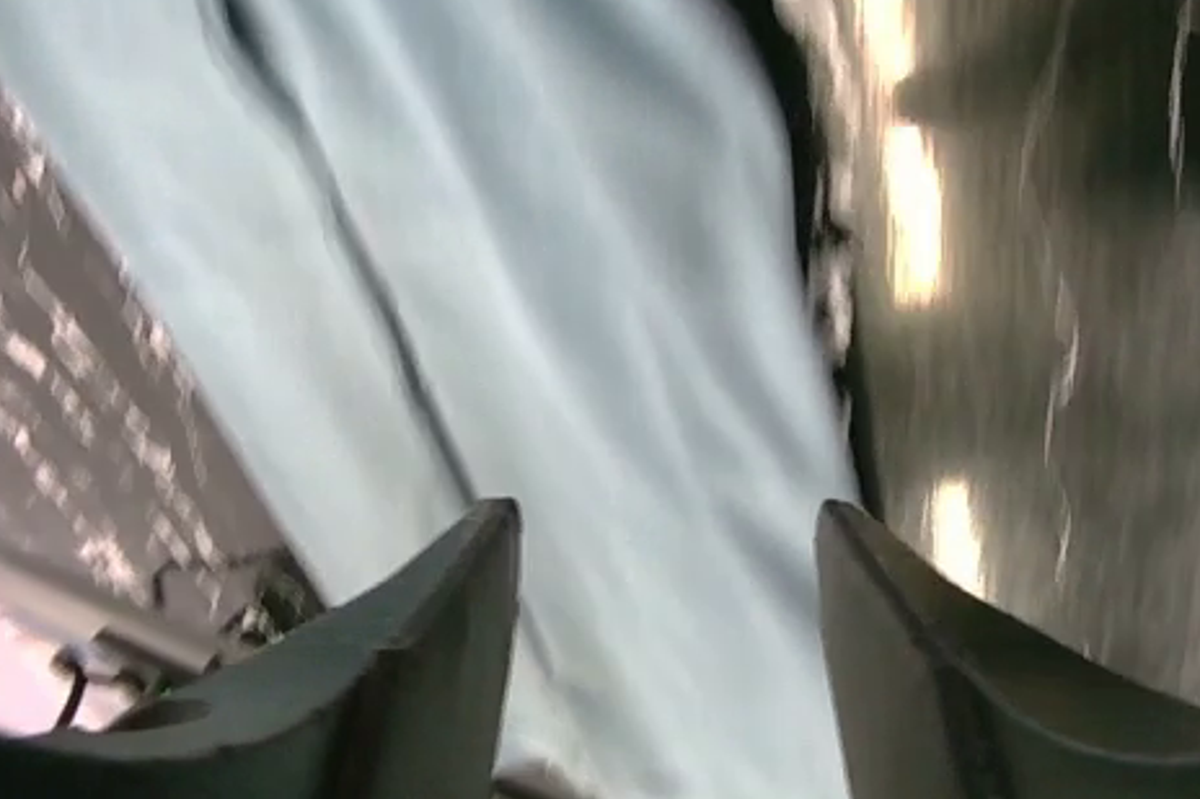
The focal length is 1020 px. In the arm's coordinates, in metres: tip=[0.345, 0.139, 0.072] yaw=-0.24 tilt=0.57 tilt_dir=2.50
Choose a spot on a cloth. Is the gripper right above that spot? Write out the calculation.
Cloth: pixel (353, 32)
Spot straight below the gripper: (851, 296)
Gap right in the image ~ -0.110 m
Gap up in the image ~ 0.038 m
Image right, in the arm's axes = (cos(yaw), sin(yaw)) = (cos(-0.24), sin(-0.24)) = (0.971, -0.238)
Image up, in the arm's axes = (-sin(yaw), cos(yaw)) = (0.238, 0.971)
Move = gap right * image right + gap up * image up = -0.110 * (0.971, -0.238) + 0.038 * (0.238, 0.971) = (-0.098, 0.063) m
Target = tip + move = (0.345, 0.139) + (-0.098, 0.063) = (0.247, 0.202) m
Length of the move = sqrt((-0.098)**2 + 0.063**2) = 0.117 m
Lined up (within 0.02 m)? 0.117 >= 0.02, so no
